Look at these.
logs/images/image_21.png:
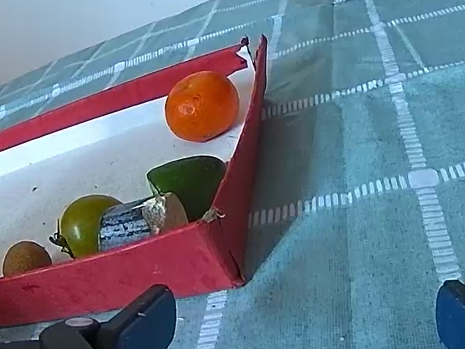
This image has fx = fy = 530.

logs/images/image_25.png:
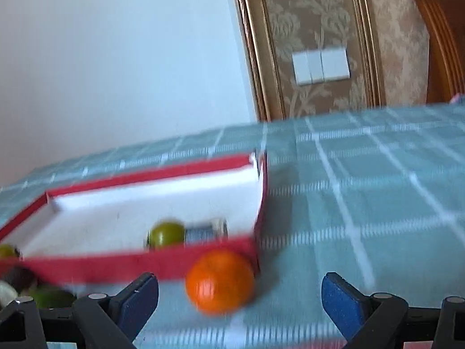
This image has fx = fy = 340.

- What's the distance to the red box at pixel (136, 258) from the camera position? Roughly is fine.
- about 24 cm
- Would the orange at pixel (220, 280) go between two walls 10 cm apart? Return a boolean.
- true
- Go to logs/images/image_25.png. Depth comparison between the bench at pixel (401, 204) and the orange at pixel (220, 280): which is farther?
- the bench
